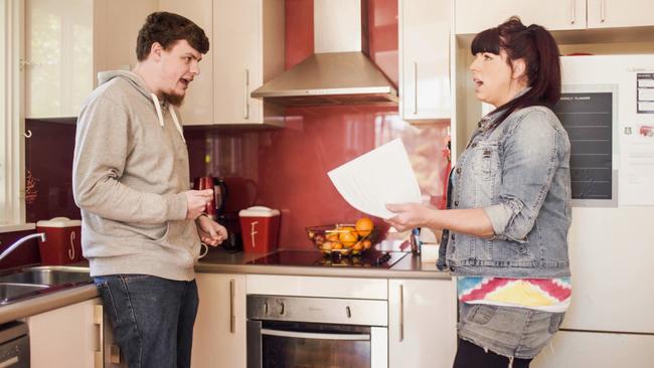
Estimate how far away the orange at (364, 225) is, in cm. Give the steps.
Edges: (354, 226), (374, 226)
Actual size ≈ 8.6 cm
Apparent size = 374 - 354 = 20 px
Focal length ≈ 650 px
Distance from the camera = focal length × actual size / apparent size = 650 × 8.6 / 20 = 279.5 cm
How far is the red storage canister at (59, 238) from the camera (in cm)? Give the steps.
Edges: (59, 216), (59, 265)
Actual size ≈ 18.6 cm
Apparent size = 265 - 216 = 49 px
Distance from the camera = focal length × actual size / apparent size = 650 × 18.6 / 49 = 246.7 cm
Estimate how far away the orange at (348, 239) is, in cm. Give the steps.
Edges: (338, 237), (358, 237)
Actual size ≈ 8.2 cm
Apparent size = 358 - 338 = 20 px
Distance from the camera = focal length × actual size / apparent size = 650 × 8.2 / 20 = 266.5 cm
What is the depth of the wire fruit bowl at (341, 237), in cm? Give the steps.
Edges: (308, 236), (376, 236)
Actual size ≈ 28.5 cm
Apparent size = 376 - 308 = 68 px
Distance from the camera = focal length × actual size / apparent size = 650 × 28.5 / 68 = 272.4 cm
